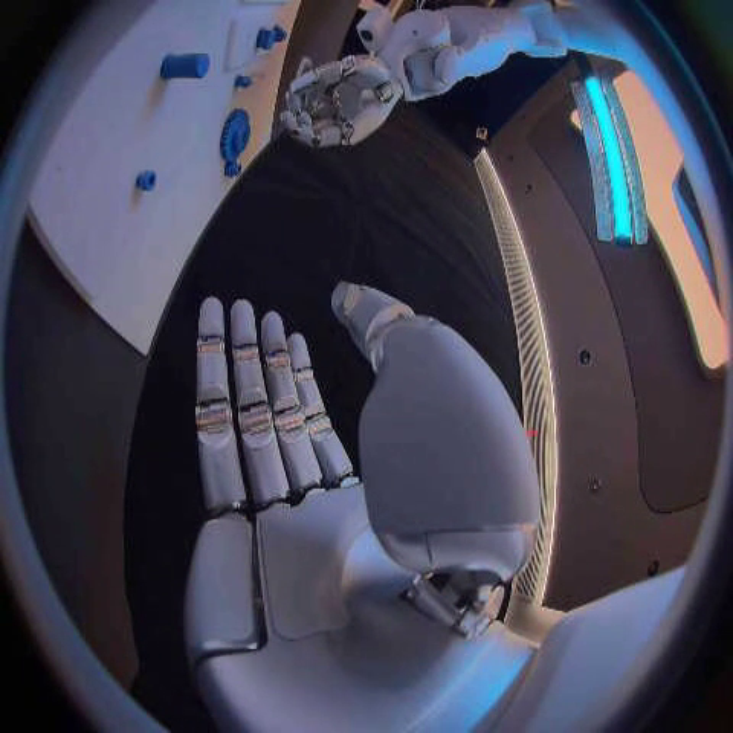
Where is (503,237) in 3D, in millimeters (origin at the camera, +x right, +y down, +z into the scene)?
(1460, -1050, 1642)

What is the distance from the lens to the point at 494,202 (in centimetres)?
170.7

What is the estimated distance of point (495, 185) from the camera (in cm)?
166.9

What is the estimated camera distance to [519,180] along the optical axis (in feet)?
4.57

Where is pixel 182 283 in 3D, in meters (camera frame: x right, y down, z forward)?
(-0.234, -0.087, 0.200)

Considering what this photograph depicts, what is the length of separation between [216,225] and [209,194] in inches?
1.86

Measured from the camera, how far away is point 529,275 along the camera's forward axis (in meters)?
1.40

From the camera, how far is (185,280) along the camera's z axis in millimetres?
203

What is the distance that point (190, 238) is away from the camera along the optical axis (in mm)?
191

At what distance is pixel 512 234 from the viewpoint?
1541mm

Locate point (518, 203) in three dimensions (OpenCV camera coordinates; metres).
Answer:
(1.585, -1.301, 1.445)

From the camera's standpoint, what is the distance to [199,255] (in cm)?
21.8

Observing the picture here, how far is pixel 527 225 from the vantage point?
1.38m
